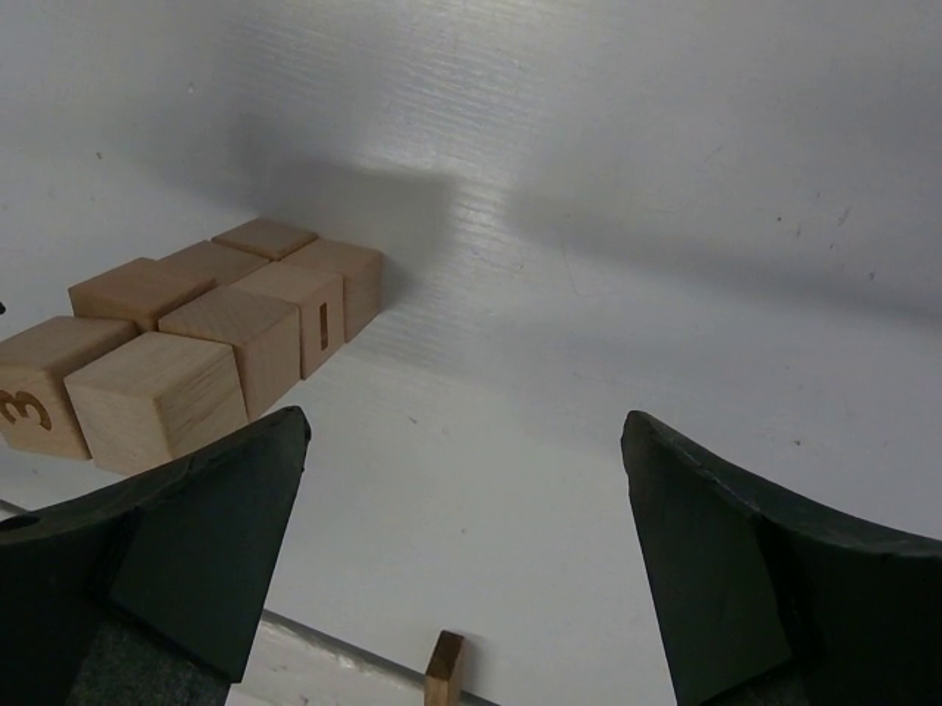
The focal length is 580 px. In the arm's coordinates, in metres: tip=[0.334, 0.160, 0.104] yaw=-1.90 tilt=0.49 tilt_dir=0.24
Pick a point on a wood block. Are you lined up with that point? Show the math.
Wood block: at (37, 415)
Where the gripper would land: (537, 295)
Offset right in the image ≈ -0.110 m
Offset up in the image ≈ -0.001 m
Image right, in the arm's axes = (cos(yaw), sin(yaw)) = (cos(-1.90), sin(-1.90)) = (-0.323, -0.946)
Image up, in the arm's axes = (-sin(yaw), cos(yaw)) = (0.946, -0.323)
Move = offset right · image right + offset up · image up = -0.110 · (-0.323, -0.946) + (-0.001) · (0.946, -0.323) = (0.035, 0.104) m
Goal = tip + move = (0.334, 0.160) + (0.035, 0.104) = (0.369, 0.264) m
Length of the move = √(0.035² + 0.104²) = 0.110 m
Lined up (within 0.02 m)? 0.110 ≥ 0.02, so no
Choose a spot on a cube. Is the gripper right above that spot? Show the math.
Cube: at (358, 264)
Where the gripper would land: (537, 295)
Offset right in the image ≈ -0.067 m
Offset up in the image ≈ 0.012 m
Image right, in the arm's axes = (cos(yaw), sin(yaw)) = (cos(-1.90), sin(-1.90)) = (-0.323, -0.946)
Image up, in the arm's axes = (-sin(yaw), cos(yaw)) = (0.946, -0.323)
Move = offset right · image right + offset up · image up = -0.067 · (-0.323, -0.946) + 0.012 · (0.946, -0.323) = (0.033, 0.060) m
Goal = tip + move = (0.334, 0.160) + (0.033, 0.060) = (0.367, 0.220) m
Length of the move = √(0.033² + 0.060²) = 0.068 m
Lined up (within 0.02 m)? 0.068 ≥ 0.02, so no
